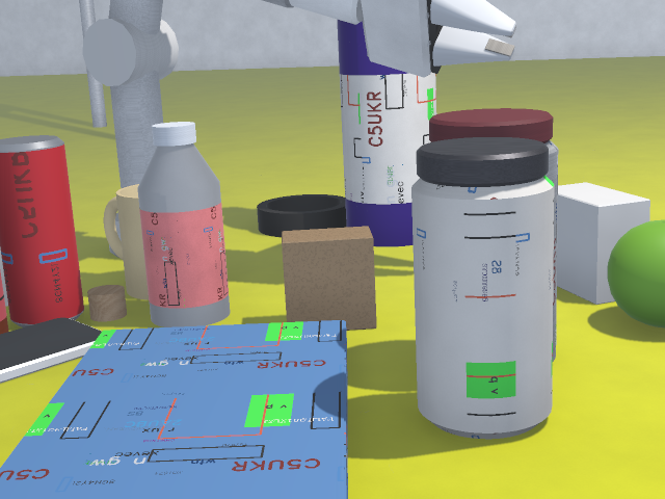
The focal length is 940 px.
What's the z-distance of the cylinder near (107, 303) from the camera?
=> About 687 mm.
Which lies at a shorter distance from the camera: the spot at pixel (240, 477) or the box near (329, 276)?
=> The spot at pixel (240, 477).
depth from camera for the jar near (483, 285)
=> About 449 mm.
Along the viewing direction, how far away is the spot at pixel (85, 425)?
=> About 471 mm.
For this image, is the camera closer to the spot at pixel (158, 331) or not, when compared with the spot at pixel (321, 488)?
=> No.
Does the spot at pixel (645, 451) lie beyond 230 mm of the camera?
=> Yes.
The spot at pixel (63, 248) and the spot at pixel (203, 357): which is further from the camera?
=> The spot at pixel (63, 248).
